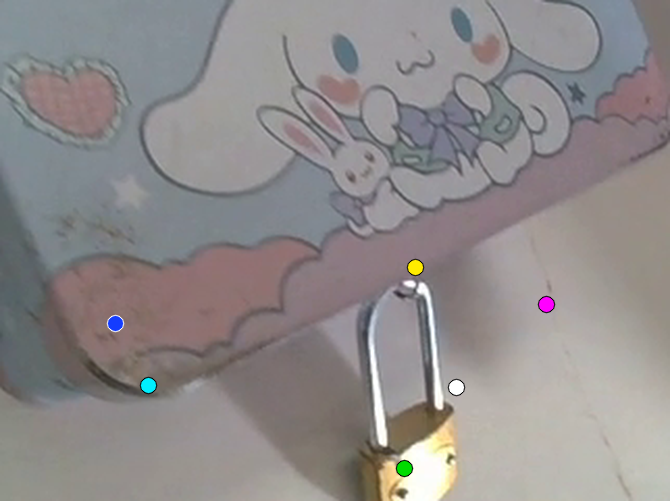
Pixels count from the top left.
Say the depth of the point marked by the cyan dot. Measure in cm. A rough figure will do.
13
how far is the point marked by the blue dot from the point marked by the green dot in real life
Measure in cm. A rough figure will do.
11
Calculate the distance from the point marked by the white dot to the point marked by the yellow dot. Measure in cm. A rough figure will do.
10
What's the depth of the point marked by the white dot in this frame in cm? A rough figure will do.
25
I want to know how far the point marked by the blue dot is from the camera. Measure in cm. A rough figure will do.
13
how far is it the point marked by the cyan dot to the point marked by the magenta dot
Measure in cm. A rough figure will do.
19
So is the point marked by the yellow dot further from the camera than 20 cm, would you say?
no
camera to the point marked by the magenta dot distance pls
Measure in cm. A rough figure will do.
28
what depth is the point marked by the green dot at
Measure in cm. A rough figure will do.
22
